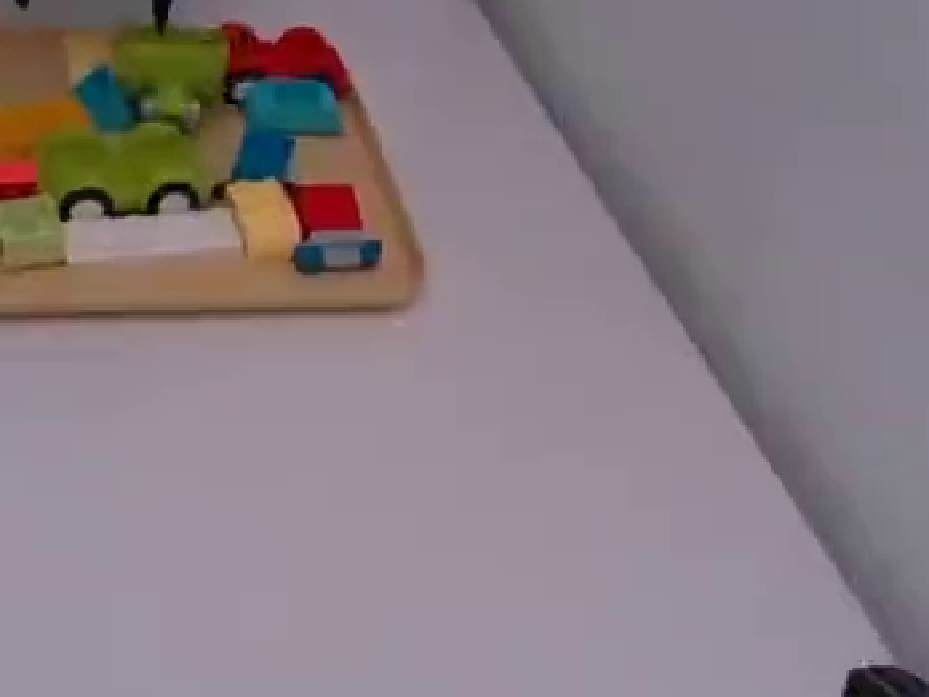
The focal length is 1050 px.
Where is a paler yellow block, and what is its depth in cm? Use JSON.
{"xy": [265, 217], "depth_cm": 58.5}
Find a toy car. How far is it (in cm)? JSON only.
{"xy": [142, 172], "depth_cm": 58.3}
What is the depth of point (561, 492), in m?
0.510
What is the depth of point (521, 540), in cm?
48.4
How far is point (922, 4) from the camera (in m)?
0.474
